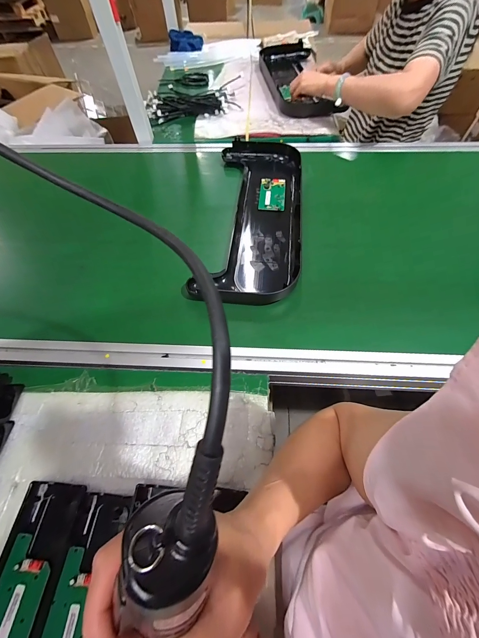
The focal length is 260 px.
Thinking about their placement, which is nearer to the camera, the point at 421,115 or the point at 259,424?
the point at 259,424

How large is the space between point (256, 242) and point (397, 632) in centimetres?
54.4

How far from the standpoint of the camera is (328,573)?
0.20 m

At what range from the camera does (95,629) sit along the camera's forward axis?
0.389 ft

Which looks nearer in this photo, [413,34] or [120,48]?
[120,48]

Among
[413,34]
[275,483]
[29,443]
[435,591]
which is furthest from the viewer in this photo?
[413,34]

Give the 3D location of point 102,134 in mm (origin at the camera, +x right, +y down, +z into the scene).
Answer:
(-684, -924, 1312)

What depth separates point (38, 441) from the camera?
14.98 inches

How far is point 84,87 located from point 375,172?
84.34 inches

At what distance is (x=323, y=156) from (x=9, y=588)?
1041mm

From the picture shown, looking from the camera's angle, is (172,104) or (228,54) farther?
(228,54)

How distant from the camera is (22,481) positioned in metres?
0.36

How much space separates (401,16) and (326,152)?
41.8 cm

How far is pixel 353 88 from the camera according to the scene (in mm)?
661

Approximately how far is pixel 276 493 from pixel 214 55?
1.51 m

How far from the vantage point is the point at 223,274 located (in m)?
0.52

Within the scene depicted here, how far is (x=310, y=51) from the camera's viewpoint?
1035 mm

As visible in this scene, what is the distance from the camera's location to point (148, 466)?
0.36 m

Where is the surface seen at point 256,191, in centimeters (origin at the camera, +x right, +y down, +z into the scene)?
(4.2, -31.4, 64.9)

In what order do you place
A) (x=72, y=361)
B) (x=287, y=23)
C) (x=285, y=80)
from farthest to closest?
(x=287, y=23)
(x=285, y=80)
(x=72, y=361)

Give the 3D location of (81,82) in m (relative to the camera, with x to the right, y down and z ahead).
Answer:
(-1.086, -1.631, 1.809)

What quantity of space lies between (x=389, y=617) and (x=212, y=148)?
880 millimetres

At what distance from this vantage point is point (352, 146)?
2.509 feet
